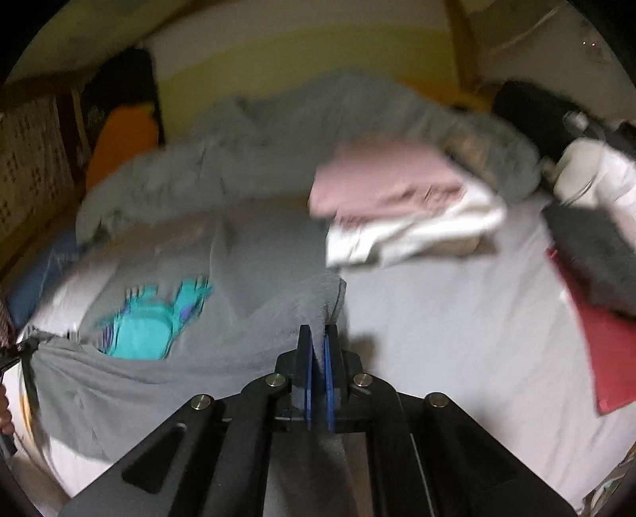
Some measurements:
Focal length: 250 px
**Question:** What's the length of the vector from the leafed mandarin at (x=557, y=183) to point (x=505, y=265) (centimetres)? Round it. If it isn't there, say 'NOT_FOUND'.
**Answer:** NOT_FOUND

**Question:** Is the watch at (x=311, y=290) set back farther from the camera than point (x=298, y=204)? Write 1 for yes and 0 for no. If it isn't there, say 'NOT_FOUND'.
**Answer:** NOT_FOUND

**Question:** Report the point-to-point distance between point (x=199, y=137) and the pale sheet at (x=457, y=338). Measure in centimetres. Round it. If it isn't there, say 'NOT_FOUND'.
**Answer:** 102 cm

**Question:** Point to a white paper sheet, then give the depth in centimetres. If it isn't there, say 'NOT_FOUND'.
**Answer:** NOT_FOUND

